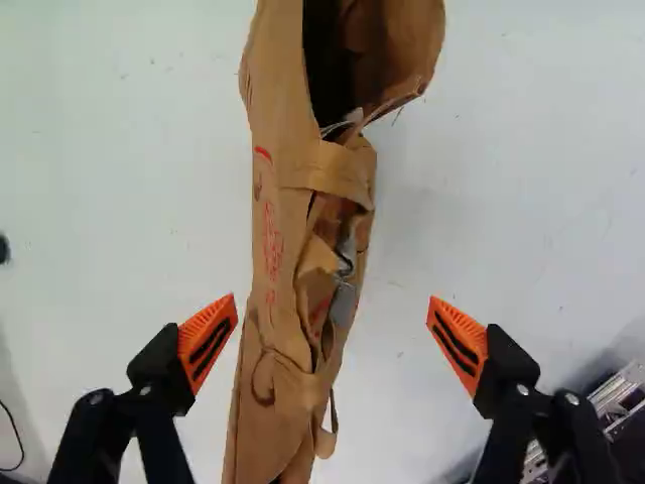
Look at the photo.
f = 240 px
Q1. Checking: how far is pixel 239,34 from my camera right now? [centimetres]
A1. 35.9cm.

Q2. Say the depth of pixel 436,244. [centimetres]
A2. 40.9cm.

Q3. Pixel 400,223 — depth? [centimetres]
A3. 40.6cm.

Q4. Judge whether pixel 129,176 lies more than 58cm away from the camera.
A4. No.

